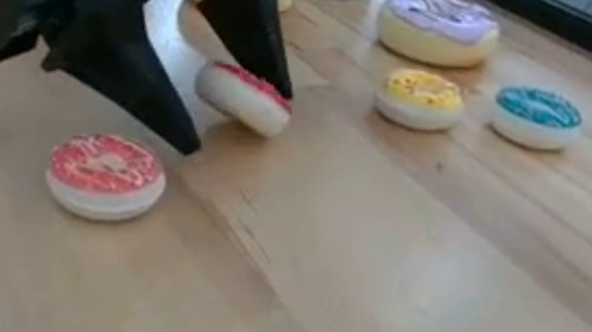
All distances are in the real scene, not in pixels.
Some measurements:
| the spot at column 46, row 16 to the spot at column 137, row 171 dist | 7 cm |
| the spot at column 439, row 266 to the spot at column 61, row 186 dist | 16 cm |
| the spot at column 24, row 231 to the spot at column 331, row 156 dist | 16 cm |
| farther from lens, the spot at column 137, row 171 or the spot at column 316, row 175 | The spot at column 316, row 175 |
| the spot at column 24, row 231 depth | 26 cm |
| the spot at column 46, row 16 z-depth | 27 cm |
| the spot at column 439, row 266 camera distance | 30 cm |
